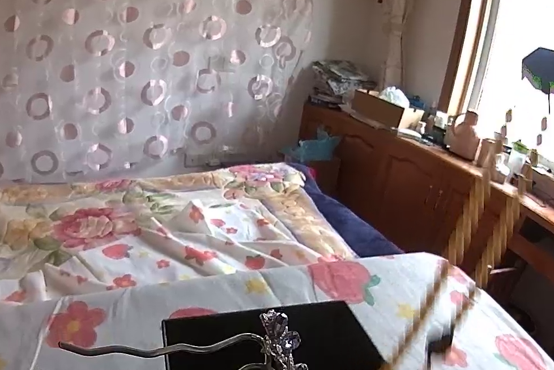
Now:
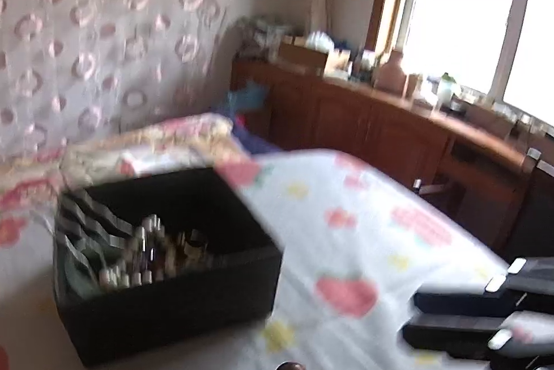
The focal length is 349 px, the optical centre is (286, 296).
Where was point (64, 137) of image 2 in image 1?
[128, 161]
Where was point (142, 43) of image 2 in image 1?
[215, 76]
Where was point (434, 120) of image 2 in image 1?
[506, 193]
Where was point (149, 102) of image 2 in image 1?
[218, 138]
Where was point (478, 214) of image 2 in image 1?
[537, 291]
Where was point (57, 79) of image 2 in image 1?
[126, 100]
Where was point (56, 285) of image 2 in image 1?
out of view
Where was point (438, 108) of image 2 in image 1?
[510, 179]
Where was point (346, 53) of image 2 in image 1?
[420, 111]
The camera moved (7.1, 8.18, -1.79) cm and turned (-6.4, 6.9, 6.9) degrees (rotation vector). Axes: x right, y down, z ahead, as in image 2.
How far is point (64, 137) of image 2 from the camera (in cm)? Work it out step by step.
Match in image 1: (128, 161)
Lens distortion: too large to triangulate
Depth by eye ~ 151.7 cm
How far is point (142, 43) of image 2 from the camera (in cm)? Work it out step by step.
Match in image 1: (215, 76)
Lens distortion: too large to triangulate
Depth by eye ~ 143.6 cm
